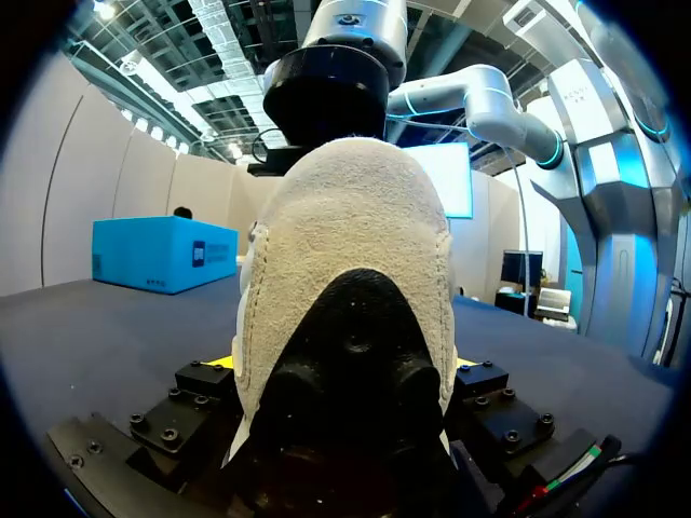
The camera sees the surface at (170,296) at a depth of 312mm.
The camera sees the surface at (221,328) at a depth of 224mm.
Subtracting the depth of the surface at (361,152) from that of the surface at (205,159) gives 2050mm.
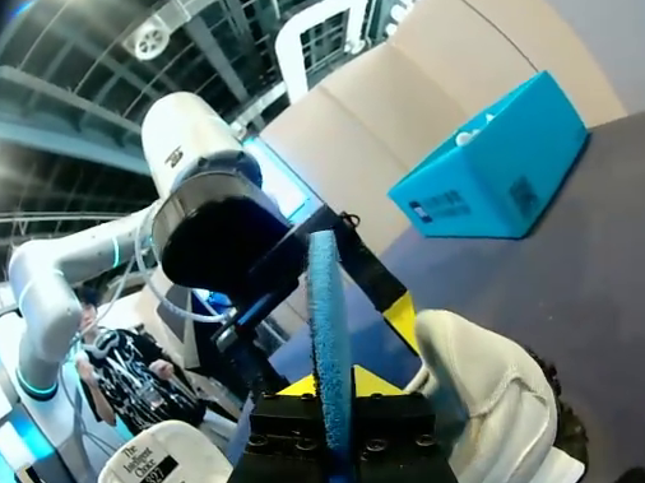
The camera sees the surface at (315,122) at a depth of 1931mm.
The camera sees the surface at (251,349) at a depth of 177mm.
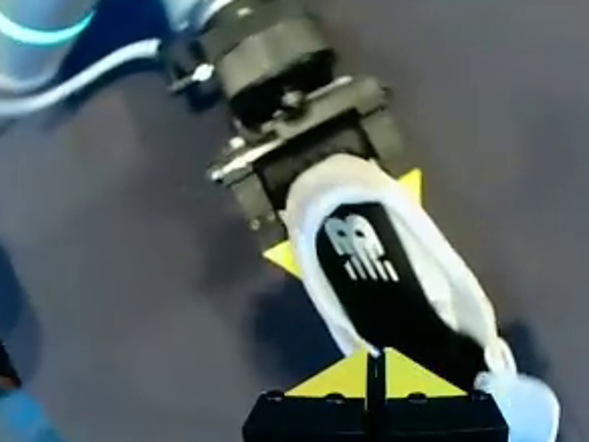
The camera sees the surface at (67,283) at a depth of 349mm.
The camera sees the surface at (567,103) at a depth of 311mm.
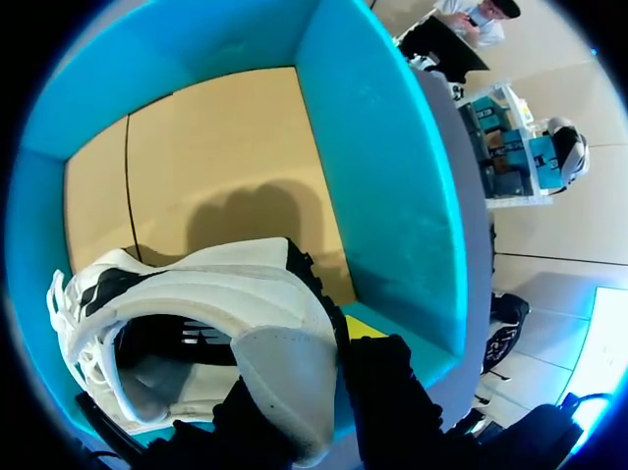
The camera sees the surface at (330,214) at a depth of 207mm.
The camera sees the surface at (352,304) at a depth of 209mm.
